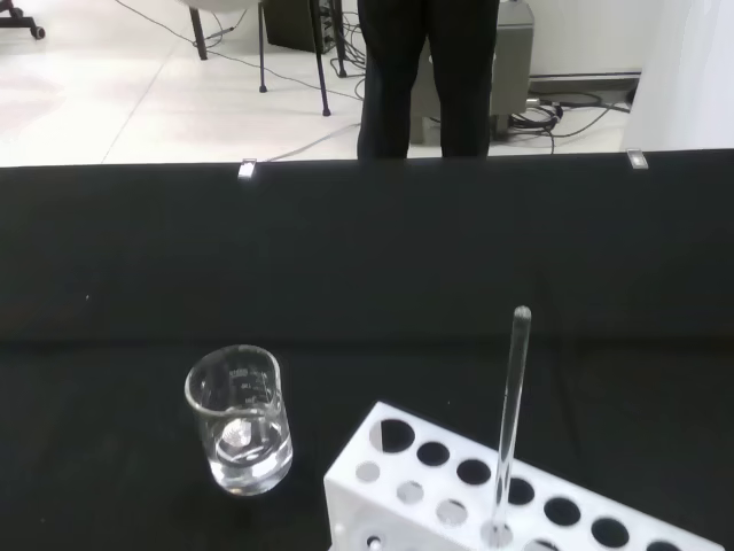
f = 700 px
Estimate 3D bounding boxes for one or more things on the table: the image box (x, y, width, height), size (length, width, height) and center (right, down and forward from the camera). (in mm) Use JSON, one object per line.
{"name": "glass beaker", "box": [185, 346, 107, 150], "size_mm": [69, 65, 97], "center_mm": [-94, 112, 535]}

